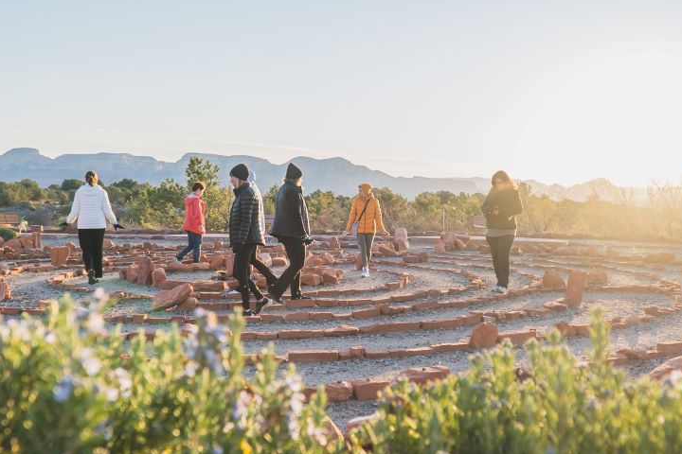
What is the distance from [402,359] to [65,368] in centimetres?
527

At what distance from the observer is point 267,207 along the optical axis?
3873 cm

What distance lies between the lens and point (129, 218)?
34244 millimetres

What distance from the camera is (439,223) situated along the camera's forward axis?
1184 inches

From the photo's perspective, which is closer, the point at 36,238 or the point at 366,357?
the point at 366,357

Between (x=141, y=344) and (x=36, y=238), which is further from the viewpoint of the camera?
(x=36, y=238)

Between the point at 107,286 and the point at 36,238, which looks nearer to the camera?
the point at 107,286

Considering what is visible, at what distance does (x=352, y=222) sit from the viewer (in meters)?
12.7

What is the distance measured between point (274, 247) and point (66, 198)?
3845 cm

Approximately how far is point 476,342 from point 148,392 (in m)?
5.19

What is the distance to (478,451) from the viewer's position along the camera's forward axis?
2.46m

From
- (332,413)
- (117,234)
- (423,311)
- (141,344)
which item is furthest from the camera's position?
(117,234)

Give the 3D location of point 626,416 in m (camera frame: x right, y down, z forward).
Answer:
(1.18, 0.78, 2.40)

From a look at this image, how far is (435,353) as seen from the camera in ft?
23.0

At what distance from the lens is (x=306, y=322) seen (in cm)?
912

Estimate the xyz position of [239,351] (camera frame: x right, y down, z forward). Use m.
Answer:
(-0.38, 0.47, 2.29)

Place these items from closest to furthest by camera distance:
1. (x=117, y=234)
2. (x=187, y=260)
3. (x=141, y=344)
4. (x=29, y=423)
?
(x=29, y=423), (x=141, y=344), (x=187, y=260), (x=117, y=234)

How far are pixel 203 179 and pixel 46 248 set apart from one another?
42.5 feet

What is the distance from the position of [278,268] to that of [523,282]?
576cm

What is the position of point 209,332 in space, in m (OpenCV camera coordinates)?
(-0.51, 0.42, 2.39)

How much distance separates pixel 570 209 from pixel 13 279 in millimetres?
24617

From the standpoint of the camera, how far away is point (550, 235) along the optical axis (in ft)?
79.4

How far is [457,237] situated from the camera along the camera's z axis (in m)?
21.8
